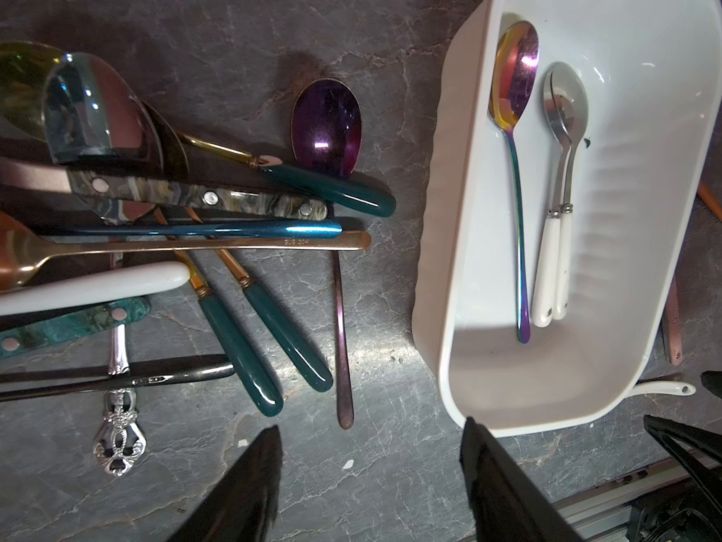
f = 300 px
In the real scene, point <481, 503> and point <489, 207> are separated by 18 centimetres, point to point.
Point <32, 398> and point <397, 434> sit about 22 centimetres from each other.
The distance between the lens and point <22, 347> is 15 centimetres.
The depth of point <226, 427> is 20 centimetres.
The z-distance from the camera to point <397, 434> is 24 centimetres.
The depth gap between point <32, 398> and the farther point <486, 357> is 7 centimetres.
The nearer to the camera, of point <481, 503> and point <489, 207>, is point <481, 503>.
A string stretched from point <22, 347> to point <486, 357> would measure 28 centimetres.
